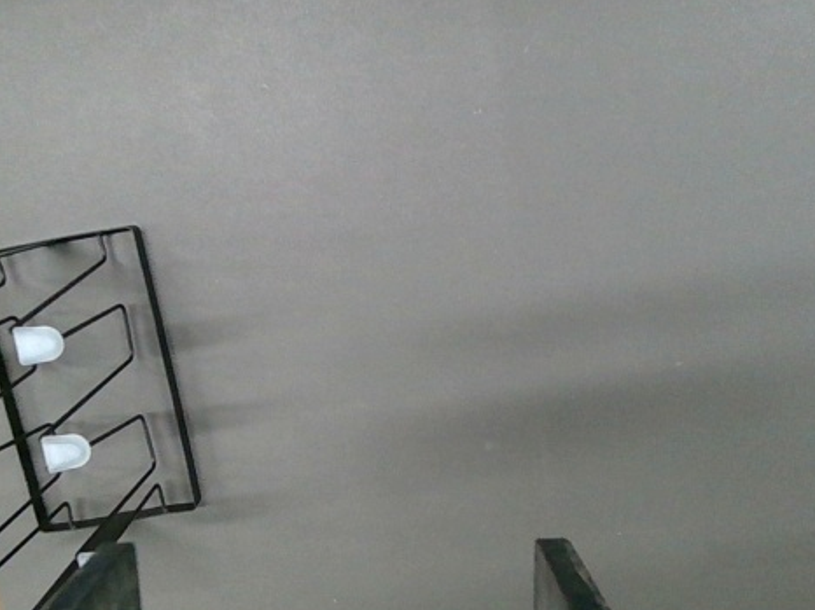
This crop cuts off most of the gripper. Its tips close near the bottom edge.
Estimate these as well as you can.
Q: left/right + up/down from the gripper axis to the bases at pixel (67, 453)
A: The sideways and vertical offset from the gripper's axis to the bases at pixel (67, 453) is 16.5 centimetres left and 2.6 centimetres down.
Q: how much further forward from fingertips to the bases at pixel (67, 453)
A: The approach depth from the fingertips to the bases at pixel (67, 453) is about 21.0 centimetres.
